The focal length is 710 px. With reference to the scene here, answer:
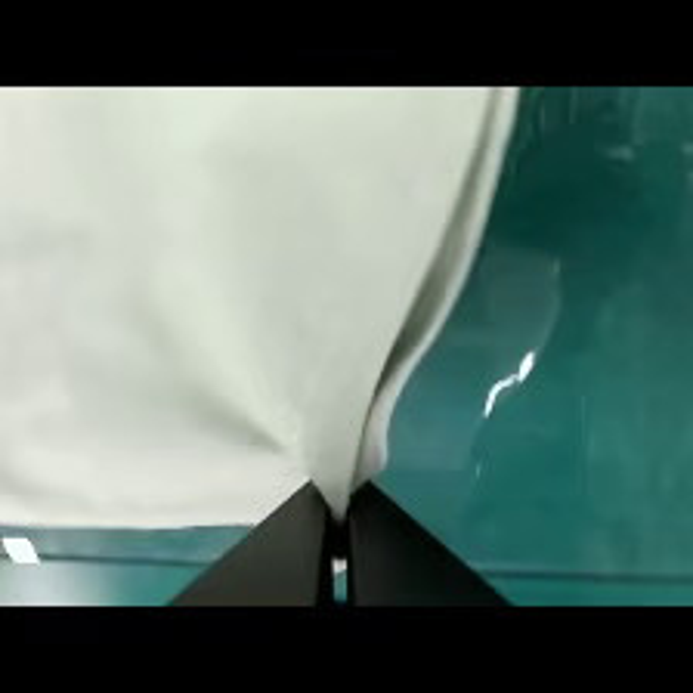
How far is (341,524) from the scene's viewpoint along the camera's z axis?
0.502 ft

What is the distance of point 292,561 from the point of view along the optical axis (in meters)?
0.118

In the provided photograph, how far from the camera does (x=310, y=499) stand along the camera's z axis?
14.7 cm

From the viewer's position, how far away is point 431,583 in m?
0.109

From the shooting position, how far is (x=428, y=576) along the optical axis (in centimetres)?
11.0

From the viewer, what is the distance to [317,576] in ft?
0.417

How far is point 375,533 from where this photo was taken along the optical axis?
12.8 centimetres
